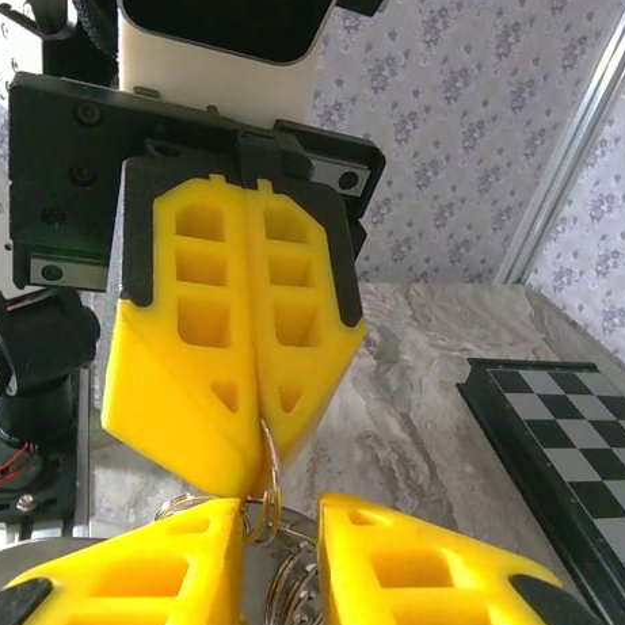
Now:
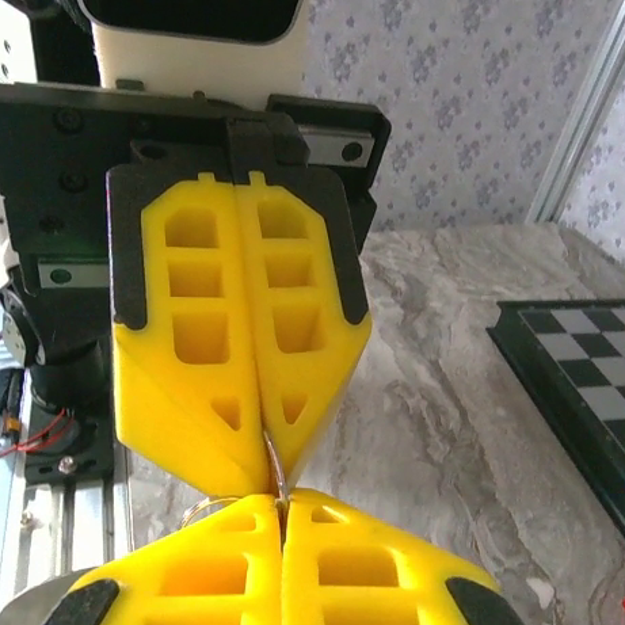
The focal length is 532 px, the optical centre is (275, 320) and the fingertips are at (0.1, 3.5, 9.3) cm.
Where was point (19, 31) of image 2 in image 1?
[29, 51]
